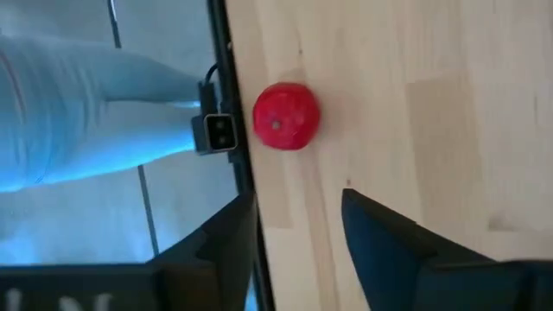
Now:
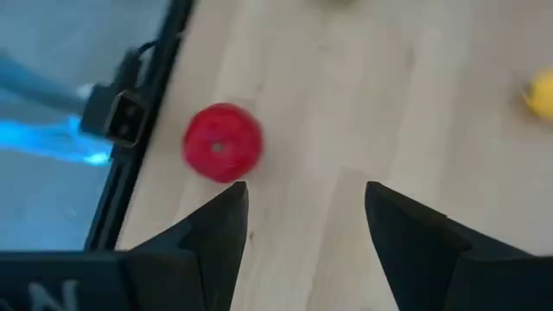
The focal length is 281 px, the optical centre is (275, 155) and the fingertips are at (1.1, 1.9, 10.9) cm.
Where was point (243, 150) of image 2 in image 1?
[300, 115]
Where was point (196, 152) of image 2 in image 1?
[266, 135]
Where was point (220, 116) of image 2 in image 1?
[270, 98]
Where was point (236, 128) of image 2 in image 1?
[285, 102]
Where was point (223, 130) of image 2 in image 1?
[275, 110]
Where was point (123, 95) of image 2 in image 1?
[208, 117]
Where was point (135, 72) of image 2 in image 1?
[212, 95]
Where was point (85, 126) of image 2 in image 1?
[199, 149]
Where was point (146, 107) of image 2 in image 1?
[230, 115]
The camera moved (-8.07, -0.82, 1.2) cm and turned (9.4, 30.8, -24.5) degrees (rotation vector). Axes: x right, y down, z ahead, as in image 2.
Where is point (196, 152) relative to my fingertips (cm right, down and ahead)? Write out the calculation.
Match in image 1: (266, 135)
Lens distortion: small
Without the rotation = (266, 135) rotated by (-9.4, -30.8, 24.5) degrees = (101, 143)
Disparity in x = 101 - 196 = -95 px
Pixels from centre = 101 - 275 = -174 px
Depth = (focal length × move right - pixels from centre × move ahead) / disparity = (281 × (-8.07) - (-174) × 1.2) / (-95) = (-2267.67 - (-208.8)) / (-95) = -2058.87 / (-95) = 21.7 cm
Right of the camera = (x - centre x) × depth / focal length = (196 - 275) × 21.7 / 281 = -6.1 cm
Down from the camera = (y - centre y) × depth / focal length = (152 - 155) × 21.7 / 281 = -0.2 cm
Offset = (right, down, depth) - fingertips = (-6.1, -0.2, 21.7) - (1.1, 1.9, 10.9) = (-7.2, -2.1, 10.8) cm
Between the fingers? no
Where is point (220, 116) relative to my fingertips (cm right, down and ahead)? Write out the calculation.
Match in image 1: (270, 98)
Lens distortion: small
Without the rotation = (270, 98) rotated by (-9.4, -30.8, 24.5) degrees = (127, 108)
Disparity in x = 127 - 220 = -93 px
Pixels from centre = 127 - 275 = -148 px
Depth = (focal length × move right - pixels from centre × move ahead) / disparity = (281 × (-8.07) - (-148) × 1.2) / (-93) = (-2267.67 - (-177.6)) / (-93) = -2090.07 / (-93) = 22.5 cm
Right of the camera = (x - centre x) × depth / focal length = (220 - 275) × 22.5 / 281 = -4.4 cm
Down from the camera = (y - centre y) × depth / focal length = (116 - 155) × 22.5 / 281 = -3.1 cm
Offset = (right, down, depth) - fingertips = (-4.4, -3.1, 22.5) - (1.1, 1.9, 10.9) = (-5.5, -5.0, 11.6) cm
Between the fingers? no
